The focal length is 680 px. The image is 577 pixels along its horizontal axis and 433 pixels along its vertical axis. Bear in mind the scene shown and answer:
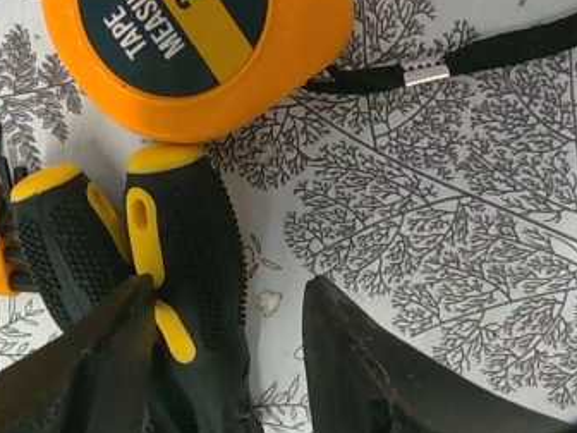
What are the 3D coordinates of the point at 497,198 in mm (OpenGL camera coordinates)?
(46, 4, -153)

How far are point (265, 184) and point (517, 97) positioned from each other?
5.9 centimetres

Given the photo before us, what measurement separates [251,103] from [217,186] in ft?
0.07

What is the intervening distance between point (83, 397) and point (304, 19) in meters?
0.08

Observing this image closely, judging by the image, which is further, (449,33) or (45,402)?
(449,33)

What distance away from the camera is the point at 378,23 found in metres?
0.14

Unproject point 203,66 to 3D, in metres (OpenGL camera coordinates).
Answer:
(-0.017, 0.030, -0.134)

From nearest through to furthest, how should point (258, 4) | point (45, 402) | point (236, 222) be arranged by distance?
point (45, 402)
point (258, 4)
point (236, 222)

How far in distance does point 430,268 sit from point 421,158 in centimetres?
2.6

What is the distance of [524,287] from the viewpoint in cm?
15.8

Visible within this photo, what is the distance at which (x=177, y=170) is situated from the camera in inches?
5.52

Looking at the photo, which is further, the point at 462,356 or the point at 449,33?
the point at 462,356

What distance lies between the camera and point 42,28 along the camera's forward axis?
0.521 feet

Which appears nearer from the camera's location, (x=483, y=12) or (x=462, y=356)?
(x=483, y=12)

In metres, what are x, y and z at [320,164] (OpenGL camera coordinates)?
(0.007, 0.012, -0.157)

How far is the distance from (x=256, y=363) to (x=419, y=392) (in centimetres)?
9.8

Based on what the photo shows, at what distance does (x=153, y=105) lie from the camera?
0.14 meters

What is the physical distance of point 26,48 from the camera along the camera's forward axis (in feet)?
0.53

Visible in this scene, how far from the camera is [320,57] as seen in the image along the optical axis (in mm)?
133

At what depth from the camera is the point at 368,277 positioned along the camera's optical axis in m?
0.16

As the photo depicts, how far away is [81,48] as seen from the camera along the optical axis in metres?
0.14

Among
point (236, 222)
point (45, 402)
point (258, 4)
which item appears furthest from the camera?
point (236, 222)
